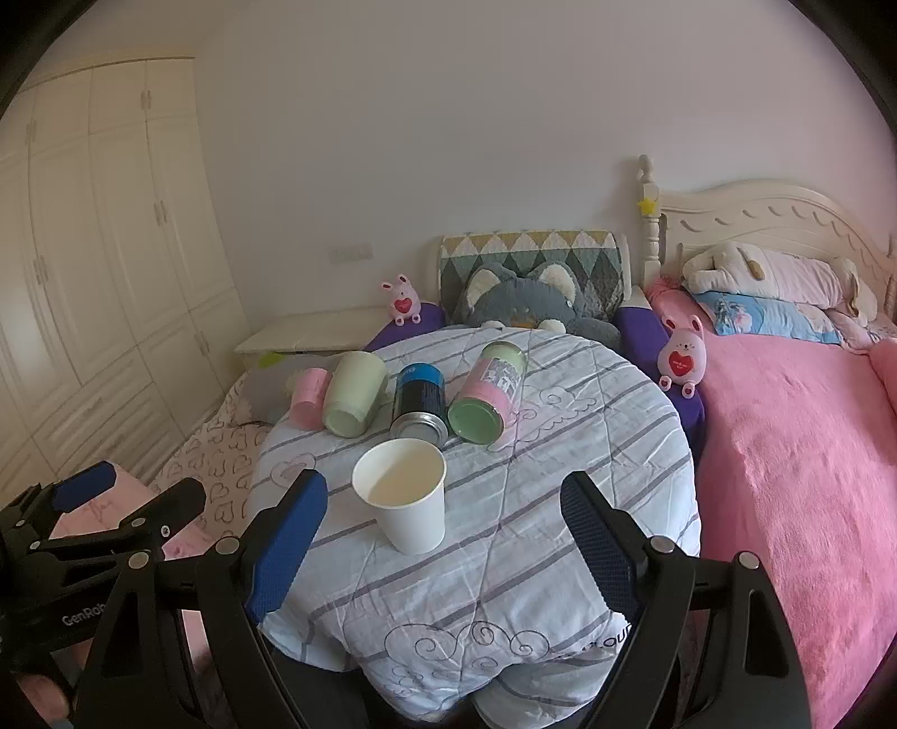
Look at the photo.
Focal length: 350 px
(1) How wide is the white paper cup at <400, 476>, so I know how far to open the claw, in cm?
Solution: 6.4 centimeters
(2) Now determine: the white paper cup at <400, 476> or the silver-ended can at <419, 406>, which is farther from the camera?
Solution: The silver-ended can
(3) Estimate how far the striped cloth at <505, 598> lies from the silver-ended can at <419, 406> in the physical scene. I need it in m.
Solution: 0.217 meters
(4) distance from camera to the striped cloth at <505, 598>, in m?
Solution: 0.227 meters
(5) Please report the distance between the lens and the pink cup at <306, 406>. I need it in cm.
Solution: 44.2 centimeters
